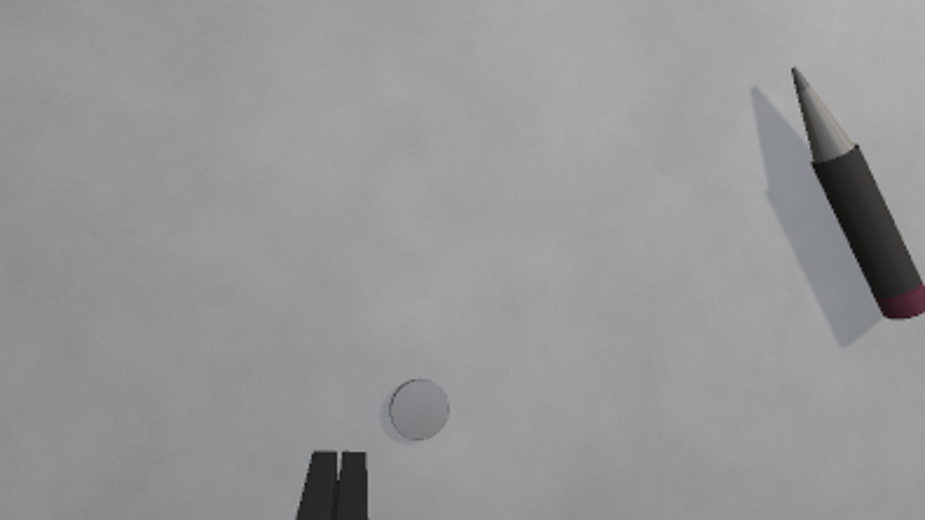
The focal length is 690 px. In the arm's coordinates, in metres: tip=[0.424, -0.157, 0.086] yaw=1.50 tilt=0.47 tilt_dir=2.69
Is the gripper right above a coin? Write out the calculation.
Coin: pixel (420, 408)
Where the gripper would land: (313, 406)
Offset right in the picture: about 0.034 m
Offset up in the picture: about -0.002 m
Picture right, in the arm's axes = (cos(yaw), sin(yaw)) = (cos(1.50), sin(1.50)) = (0.071, 0.997)
Picture up, in the arm's axes = (-sin(yaw), cos(yaw)) = (-0.997, 0.071)
Move = offset right * picture right + offset up * picture up = 0.034 * (0.071, 0.997) + (-0.002) * (-0.997, 0.071) = (0.004, 0.034) m
New position = tip + move = (0.424, -0.157) + (0.004, 0.034) = (0.428, -0.123) m
Distance to move = sqrt(0.004^2 + 0.034^2) = 0.034 m
Lined up (within 0.02 m)? 0.034 >= 0.02, so no
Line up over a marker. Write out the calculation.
Marker: pixel (860, 211)
Where the gripper would land: (313, 406)
Offset right in the picture: about 0.191 m
Offset up in the picture: about 0.066 m
Picture right, in the arm's axes = (cos(yaw), sin(yaw)) = (cos(1.50), sin(1.50)) = (0.071, 0.997)
Picture up, in the arm's axes = (-sin(yaw), cos(yaw)) = (-0.997, 0.071)
Move = offset right * picture right + offset up * picture up = 0.191 * (0.071, 0.997) + 0.066 * (-0.997, 0.071) = (-0.052, 0.195) m
New position = tip + move = (0.424, -0.157) + (-0.052, 0.195) = (0.372, 0.038) m
Distance to move = sqrt((-0.052)^2 + 0.195^2) = 0.202 m
Lined up already (within 0.02 m)? 0.202 >= 0.02, so no
